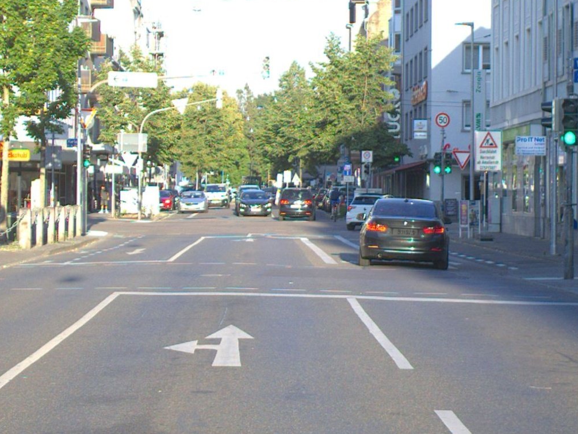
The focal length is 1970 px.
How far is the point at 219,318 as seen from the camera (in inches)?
847

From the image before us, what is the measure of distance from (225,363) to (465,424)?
413 cm

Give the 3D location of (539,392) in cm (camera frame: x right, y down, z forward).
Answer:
(182, 126, 1435)

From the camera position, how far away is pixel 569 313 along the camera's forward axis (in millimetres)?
22917

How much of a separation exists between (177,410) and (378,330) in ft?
24.4

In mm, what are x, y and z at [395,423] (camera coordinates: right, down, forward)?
(672, 1289, 12427)

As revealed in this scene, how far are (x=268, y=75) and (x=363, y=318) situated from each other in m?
51.4

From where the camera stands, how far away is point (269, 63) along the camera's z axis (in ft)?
239

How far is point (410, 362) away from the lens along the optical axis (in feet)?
54.4

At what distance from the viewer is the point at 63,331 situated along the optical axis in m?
19.8

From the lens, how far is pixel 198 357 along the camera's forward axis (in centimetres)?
1679

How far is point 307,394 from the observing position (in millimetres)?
13963

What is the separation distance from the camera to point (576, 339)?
19436mm

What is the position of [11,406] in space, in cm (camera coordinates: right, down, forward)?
(-187, 127, 1327)

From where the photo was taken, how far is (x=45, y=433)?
11.9 metres
